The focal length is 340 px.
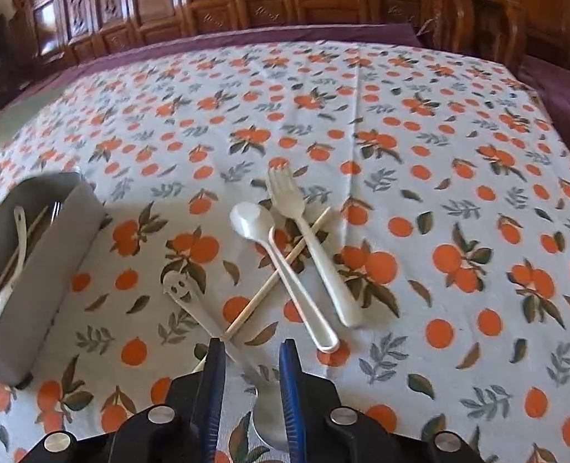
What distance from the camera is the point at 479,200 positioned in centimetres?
27.6

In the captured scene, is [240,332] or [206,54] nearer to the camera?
[240,332]

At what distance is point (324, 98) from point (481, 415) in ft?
1.267

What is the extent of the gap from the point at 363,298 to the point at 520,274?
135 mm

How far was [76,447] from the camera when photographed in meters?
0.054

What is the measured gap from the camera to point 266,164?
332 mm

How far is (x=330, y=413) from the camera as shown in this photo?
0.077 m

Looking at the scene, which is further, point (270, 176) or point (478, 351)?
point (270, 176)

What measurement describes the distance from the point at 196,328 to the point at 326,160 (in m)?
0.200

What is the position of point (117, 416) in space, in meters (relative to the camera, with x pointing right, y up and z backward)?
(-0.107, -0.119, -0.178)

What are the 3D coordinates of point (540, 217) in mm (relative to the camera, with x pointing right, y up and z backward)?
(243, 20, -256)

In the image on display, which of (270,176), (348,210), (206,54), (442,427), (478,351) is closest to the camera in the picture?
(442,427)

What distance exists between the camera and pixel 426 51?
1.788 feet

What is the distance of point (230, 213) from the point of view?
28.2 cm

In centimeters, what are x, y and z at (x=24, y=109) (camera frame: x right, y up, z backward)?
(-68.5, 35.5, -68.2)

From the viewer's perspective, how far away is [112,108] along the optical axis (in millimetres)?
505

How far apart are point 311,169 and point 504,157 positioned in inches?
8.75

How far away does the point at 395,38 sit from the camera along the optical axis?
0.904 metres

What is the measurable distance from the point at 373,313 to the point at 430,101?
0.324 m

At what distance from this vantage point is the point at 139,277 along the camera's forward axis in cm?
25.5

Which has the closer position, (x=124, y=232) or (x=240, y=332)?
(x=240, y=332)

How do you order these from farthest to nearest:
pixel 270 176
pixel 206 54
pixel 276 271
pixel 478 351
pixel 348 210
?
1. pixel 206 54
2. pixel 270 176
3. pixel 348 210
4. pixel 276 271
5. pixel 478 351

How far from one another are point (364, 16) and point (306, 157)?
1.023 metres
